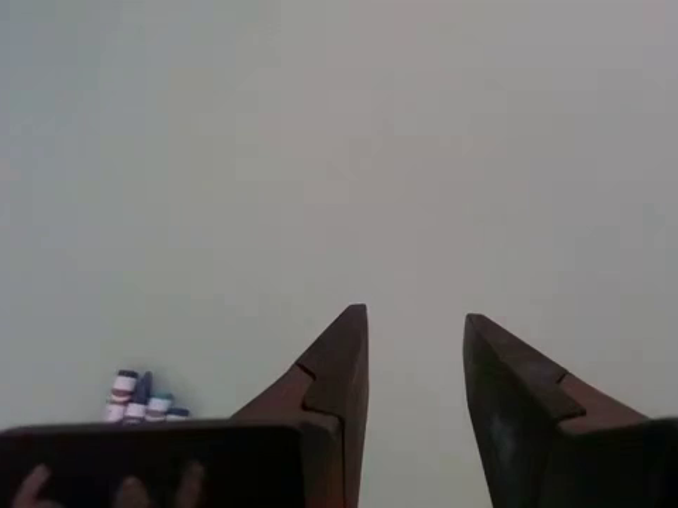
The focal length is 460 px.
Checking the surface at (510, 312) against the surface at (408, 23), the farther from the camera turns out to be the surface at (408, 23).
The distance from the camera to the surface at (613, 313) is 22.6 centimeters.
From the camera's viewpoint, the closer of the surface at (598, 26) and the surface at (373, 322) is the surface at (373, 322).
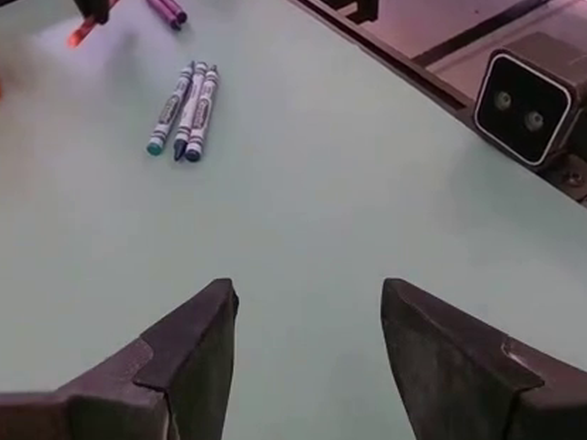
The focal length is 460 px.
Checking the surface at (320, 198) against the surface at (89, 23), the farther from the camera turns out to be the surface at (89, 23).
The distance from the camera to the surface at (234, 84) is 32.1 centimeters.
From the camera's viewpoint, the closer of the surface at (132, 245) and the surface at (521, 382) is the surface at (521, 382).
